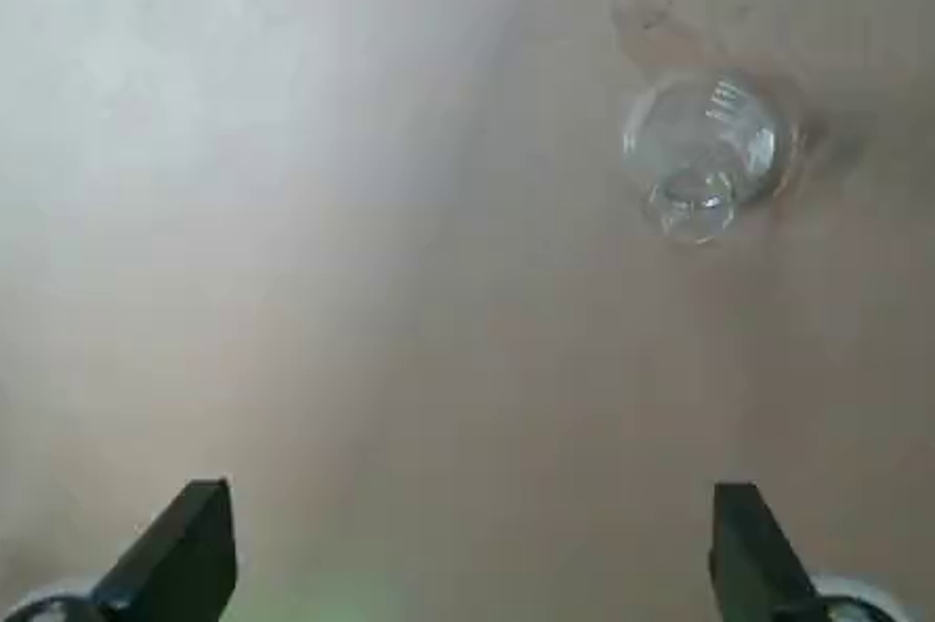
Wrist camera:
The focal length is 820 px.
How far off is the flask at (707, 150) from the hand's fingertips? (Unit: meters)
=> ~0.355m
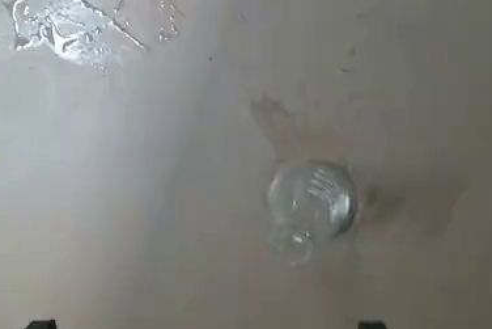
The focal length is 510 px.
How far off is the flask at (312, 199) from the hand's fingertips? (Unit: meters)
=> ~0.403m
